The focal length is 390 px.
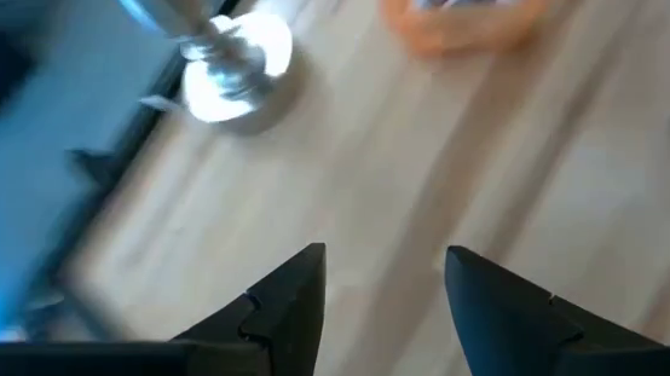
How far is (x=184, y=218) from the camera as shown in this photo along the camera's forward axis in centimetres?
41.6

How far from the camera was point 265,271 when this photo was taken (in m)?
0.360

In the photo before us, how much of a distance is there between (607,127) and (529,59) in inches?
3.22

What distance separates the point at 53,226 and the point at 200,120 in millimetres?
249

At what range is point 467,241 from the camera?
294mm

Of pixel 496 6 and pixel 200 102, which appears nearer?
pixel 496 6

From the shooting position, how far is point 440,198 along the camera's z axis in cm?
31.1

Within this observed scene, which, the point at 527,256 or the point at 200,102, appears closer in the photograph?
the point at 527,256

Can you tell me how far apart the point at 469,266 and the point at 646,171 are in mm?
251

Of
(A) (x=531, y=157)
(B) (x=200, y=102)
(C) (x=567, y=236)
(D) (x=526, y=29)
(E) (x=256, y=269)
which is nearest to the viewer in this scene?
(C) (x=567, y=236)

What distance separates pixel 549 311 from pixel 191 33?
0.372 metres

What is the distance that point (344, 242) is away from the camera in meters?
0.336

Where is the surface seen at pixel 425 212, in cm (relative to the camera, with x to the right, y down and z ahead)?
(7.3, 2.0, 31.3)

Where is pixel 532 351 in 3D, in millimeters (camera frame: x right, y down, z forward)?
(34, 28, 64)

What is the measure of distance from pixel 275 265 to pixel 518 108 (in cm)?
24.6

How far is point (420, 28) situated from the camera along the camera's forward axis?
0.355 meters

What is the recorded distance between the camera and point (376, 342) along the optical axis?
30.1cm

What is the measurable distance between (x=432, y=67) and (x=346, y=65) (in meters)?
0.085

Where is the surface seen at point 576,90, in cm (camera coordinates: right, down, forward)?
(18.5, -7.5, 29.0)

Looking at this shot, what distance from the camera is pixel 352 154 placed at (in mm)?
356

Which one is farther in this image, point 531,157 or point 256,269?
point 256,269

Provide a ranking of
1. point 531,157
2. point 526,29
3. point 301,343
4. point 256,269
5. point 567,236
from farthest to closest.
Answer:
point 256,269 → point 526,29 → point 531,157 → point 567,236 → point 301,343

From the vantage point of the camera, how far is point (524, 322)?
66 mm
